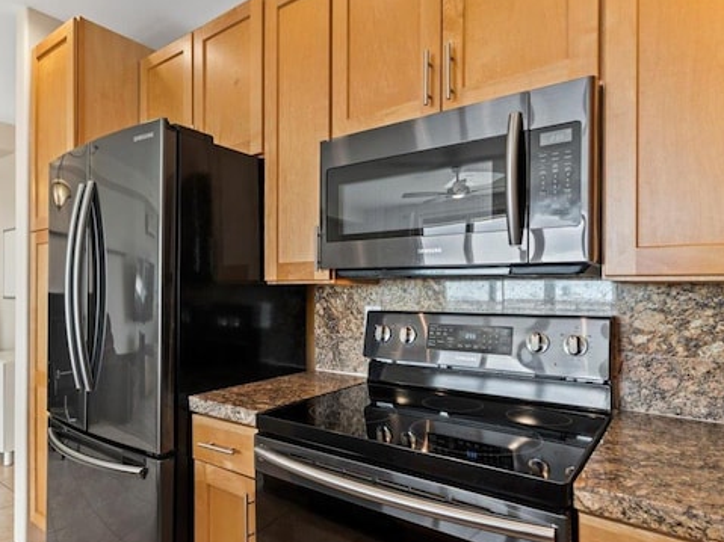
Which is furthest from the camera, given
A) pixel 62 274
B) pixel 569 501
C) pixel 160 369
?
pixel 62 274

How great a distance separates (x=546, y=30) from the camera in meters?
1.32

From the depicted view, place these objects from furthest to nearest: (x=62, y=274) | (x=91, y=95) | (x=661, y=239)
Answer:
(x=91, y=95), (x=62, y=274), (x=661, y=239)

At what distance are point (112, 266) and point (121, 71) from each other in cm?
114

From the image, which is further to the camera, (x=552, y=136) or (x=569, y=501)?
(x=552, y=136)

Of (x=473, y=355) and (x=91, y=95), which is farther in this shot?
(x=91, y=95)

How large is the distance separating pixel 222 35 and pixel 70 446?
170 centimetres

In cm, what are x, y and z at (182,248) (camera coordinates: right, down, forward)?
(-57, -7, 152)

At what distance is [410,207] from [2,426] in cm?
348

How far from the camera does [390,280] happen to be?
189cm

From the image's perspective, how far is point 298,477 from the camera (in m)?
1.23

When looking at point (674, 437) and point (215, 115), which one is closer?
point (674, 437)

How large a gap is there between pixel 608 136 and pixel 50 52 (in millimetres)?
2318

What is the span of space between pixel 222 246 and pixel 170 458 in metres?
0.70

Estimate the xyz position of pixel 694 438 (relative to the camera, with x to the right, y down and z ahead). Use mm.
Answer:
(757, 387, 1213)

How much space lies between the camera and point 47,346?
1.94 metres

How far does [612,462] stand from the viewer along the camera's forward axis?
1.04 meters

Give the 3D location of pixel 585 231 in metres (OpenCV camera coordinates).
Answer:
(0.51, -0.09, 1.22)

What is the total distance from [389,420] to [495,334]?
18.9 inches

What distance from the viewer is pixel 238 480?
1.41 m

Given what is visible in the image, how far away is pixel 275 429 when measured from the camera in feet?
4.29

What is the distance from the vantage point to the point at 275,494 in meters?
1.29

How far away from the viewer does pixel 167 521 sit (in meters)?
1.46
